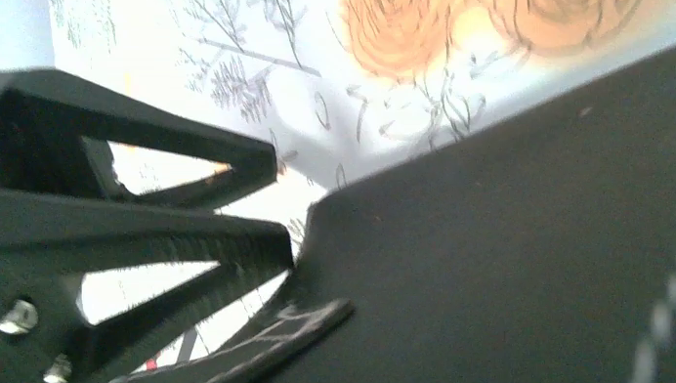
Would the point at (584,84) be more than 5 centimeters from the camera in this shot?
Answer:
yes
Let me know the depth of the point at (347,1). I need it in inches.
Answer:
about 4.6 inches
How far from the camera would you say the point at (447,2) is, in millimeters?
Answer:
about 94 millimeters
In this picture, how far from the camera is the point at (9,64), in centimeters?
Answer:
about 47.1 centimeters
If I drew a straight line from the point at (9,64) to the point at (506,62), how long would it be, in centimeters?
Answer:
about 56.4 centimeters
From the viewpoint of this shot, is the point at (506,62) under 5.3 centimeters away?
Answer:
no
